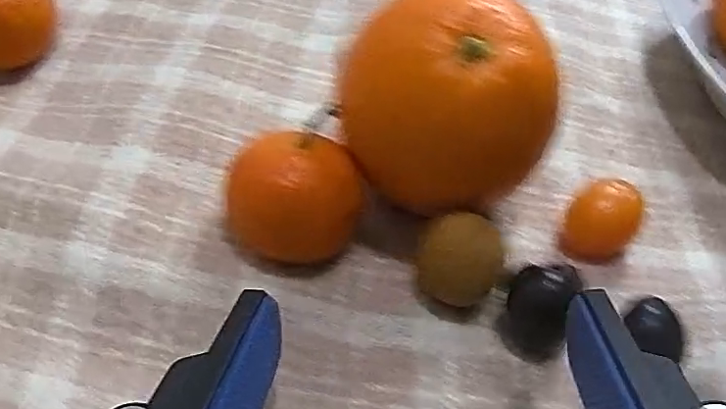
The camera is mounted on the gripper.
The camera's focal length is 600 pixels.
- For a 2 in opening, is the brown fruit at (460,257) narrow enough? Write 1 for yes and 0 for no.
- 1
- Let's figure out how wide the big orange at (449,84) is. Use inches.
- 2.3 in.
